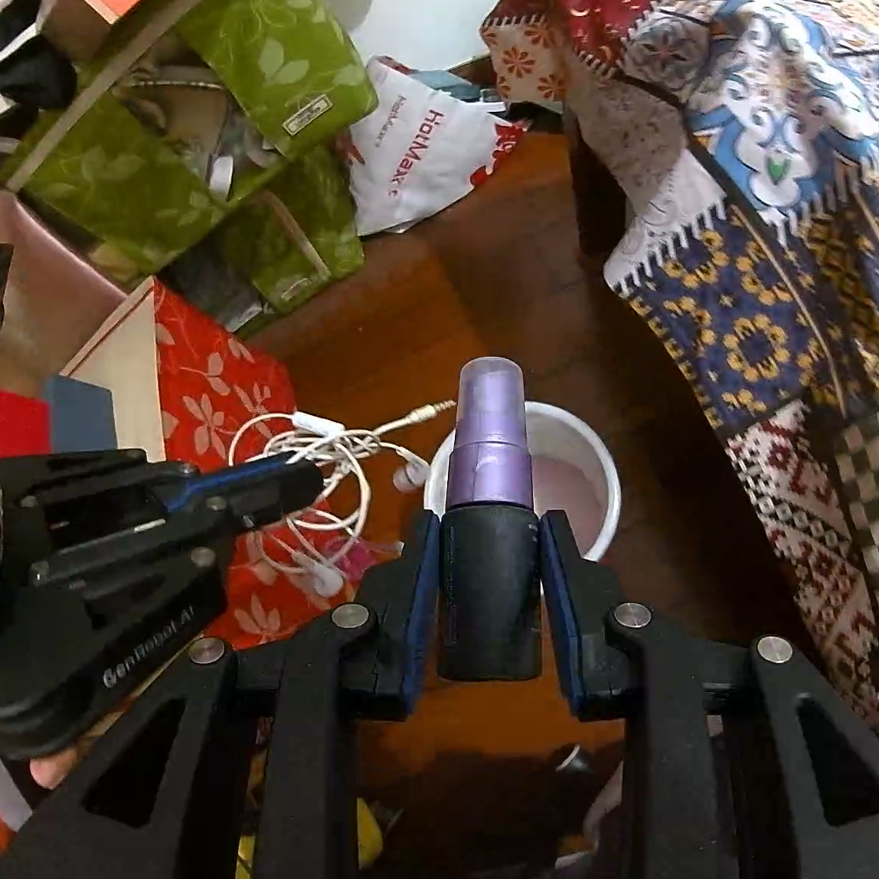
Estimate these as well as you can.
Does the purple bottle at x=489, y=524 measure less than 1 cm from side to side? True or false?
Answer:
False.
